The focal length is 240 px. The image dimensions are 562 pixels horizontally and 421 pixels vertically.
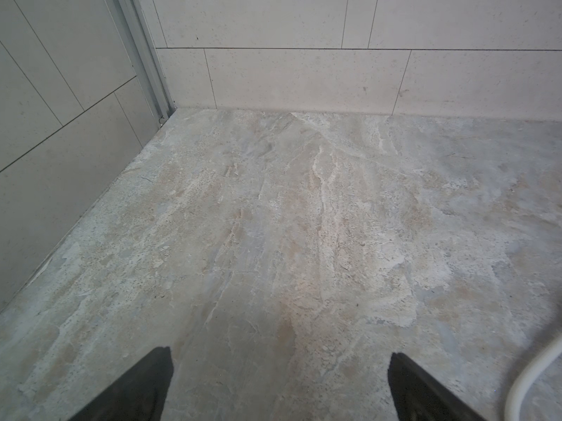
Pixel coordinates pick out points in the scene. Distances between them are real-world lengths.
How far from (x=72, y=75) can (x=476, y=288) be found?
1.561 ft

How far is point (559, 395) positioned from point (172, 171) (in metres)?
0.367

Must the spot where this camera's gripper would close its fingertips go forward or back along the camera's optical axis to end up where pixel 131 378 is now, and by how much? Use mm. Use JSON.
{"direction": "back", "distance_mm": 22}

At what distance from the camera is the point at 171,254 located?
213mm

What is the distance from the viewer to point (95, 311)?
0.180 metres

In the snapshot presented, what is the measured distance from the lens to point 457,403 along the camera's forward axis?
0.206ft

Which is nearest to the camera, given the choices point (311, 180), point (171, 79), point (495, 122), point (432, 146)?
point (311, 180)

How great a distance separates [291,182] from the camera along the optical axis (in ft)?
0.898

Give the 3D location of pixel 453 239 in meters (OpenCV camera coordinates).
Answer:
(0.158, 0.026, 0.213)

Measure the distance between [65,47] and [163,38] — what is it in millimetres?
137

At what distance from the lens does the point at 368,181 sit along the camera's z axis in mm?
269

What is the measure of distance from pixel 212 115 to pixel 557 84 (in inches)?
20.03

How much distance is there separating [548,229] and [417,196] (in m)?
0.114

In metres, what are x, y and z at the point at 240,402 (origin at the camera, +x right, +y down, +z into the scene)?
(-0.025, 0.111, 0.139)

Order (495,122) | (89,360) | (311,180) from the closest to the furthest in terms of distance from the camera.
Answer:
(89,360), (311,180), (495,122)

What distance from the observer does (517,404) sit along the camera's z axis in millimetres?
125

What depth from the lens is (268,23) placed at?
1.152ft

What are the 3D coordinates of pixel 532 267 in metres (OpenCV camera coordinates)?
(0.208, 0.045, 0.192)

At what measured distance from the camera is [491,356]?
147 mm

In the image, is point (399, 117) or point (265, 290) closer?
point (265, 290)

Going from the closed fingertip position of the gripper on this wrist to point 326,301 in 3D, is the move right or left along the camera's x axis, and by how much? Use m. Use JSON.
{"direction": "right", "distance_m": 0.036}

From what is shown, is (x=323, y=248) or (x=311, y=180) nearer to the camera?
(x=323, y=248)

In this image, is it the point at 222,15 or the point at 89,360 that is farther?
the point at 222,15

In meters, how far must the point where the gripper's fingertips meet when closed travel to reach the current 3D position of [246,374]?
0.076

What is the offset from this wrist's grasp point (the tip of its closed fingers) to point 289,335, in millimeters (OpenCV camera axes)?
(7, 28, 72)

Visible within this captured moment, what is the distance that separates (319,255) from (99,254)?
20.2 centimetres

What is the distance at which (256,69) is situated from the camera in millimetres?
392
